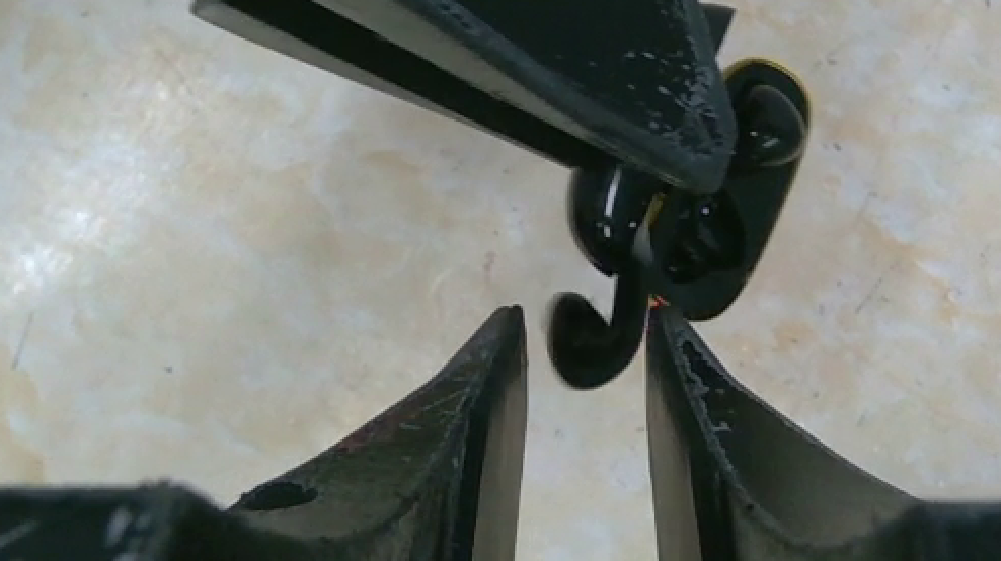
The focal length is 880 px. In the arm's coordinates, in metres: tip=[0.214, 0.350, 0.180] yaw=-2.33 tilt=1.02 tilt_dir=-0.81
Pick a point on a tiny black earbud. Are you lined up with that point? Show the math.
Tiny black earbud: pixel (768, 116)
Going straight down, the gripper lands at: (554, 328)
Offset right in the picture ≈ 0.034 m
Offset up in the picture ≈ 0.038 m
Picture right, in the arm's axes = (cos(yaw), sin(yaw)) = (cos(-2.33), sin(-2.33)) = (-0.688, -0.725)
Picture up, in the arm's axes = (-sin(yaw), cos(yaw)) = (0.725, -0.688)
Move = offset right × picture right + offset up × picture up = 0.034 × (-0.688, -0.725) + 0.038 × (0.725, -0.688) = (0.004, -0.051) m
Goal = tip + move = (0.214, 0.350) + (0.004, -0.051) = (0.218, 0.299) m
Distance to move = √(0.004² + (-0.051)²) = 0.051 m
Lined up (within 0.02 m)? 0.051 ≥ 0.02, so no
